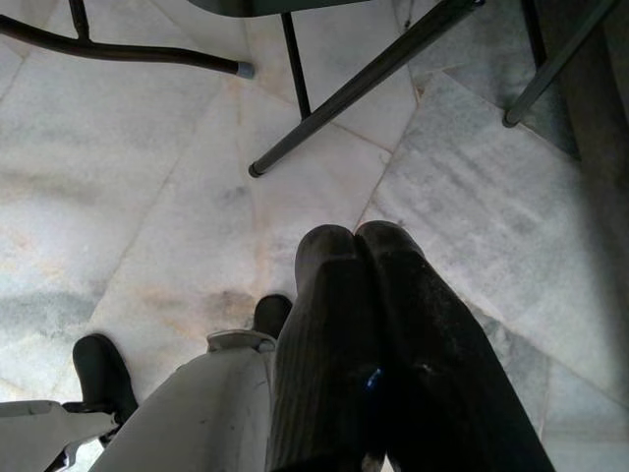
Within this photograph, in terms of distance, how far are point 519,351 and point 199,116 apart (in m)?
0.657

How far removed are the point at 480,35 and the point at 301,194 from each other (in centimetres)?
40.6

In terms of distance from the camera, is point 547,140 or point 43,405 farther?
point 547,140

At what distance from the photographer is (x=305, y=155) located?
2.175 ft

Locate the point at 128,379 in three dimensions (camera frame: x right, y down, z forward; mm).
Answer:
(-302, 240, 644)

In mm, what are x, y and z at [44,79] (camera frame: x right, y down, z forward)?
(-457, -257, 672)

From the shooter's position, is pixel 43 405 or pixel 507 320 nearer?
pixel 43 405

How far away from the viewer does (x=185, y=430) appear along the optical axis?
0.154 m

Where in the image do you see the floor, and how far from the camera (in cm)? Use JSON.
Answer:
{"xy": [119, 196], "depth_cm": 66.3}

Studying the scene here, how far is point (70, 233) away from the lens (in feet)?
2.170

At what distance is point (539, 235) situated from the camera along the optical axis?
2.157 ft

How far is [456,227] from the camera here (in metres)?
0.659

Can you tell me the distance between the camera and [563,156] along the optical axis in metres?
0.663

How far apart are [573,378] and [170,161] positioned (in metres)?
0.753

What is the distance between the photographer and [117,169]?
666 mm

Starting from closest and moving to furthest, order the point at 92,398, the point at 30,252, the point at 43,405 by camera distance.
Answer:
the point at 43,405 < the point at 92,398 < the point at 30,252

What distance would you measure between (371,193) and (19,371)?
0.649 meters

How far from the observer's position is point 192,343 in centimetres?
64.7
